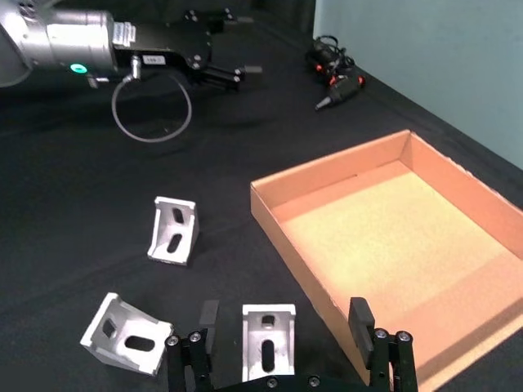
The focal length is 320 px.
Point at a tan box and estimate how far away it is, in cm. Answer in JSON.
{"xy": [380, 220], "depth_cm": 31.9}
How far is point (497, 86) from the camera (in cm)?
62.4
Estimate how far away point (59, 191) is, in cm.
33.5
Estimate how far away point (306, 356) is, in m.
0.229
